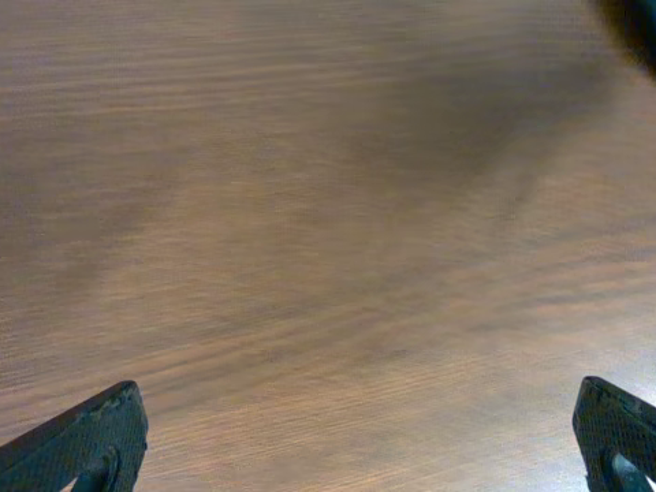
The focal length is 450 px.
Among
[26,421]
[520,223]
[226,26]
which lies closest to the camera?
[26,421]

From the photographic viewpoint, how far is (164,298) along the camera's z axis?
24.9cm

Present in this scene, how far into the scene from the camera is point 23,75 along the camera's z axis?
27.7 centimetres

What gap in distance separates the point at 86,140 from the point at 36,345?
117 millimetres

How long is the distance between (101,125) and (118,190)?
1.70 inches

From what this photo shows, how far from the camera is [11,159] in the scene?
264 millimetres

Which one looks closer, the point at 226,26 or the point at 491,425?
the point at 491,425

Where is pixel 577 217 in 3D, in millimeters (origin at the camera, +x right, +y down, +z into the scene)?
(163, -18, 276)

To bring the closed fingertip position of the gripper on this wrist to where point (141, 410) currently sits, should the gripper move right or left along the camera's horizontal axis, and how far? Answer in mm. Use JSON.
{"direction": "left", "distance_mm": 47}

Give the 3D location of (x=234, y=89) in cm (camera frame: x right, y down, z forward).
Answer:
(-5.8, -9.8, 28.3)

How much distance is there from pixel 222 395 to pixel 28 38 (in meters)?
0.24

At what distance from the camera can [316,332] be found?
0.25 meters

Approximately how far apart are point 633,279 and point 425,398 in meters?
0.16

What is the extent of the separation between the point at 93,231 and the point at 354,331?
0.15 metres

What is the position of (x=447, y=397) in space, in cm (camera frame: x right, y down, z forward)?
(6.7, 8.5, 24.4)

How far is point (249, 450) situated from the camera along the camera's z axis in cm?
23.3

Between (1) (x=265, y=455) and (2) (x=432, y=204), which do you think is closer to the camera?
(1) (x=265, y=455)

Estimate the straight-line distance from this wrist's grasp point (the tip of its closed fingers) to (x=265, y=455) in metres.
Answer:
0.16

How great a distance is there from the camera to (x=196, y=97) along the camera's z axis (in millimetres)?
280

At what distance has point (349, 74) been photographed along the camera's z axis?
291mm

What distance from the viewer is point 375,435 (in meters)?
0.24

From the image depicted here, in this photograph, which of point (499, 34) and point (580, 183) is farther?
point (499, 34)

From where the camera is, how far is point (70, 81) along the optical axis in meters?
0.28

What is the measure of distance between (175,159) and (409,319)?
0.545ft

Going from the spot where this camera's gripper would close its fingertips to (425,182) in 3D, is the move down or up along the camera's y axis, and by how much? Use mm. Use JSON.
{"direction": "up", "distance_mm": 74}

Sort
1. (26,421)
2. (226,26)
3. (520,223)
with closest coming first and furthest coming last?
1. (26,421)
2. (520,223)
3. (226,26)

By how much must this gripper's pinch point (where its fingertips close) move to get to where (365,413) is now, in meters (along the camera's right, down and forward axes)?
(0.014, 0.057, 0.145)
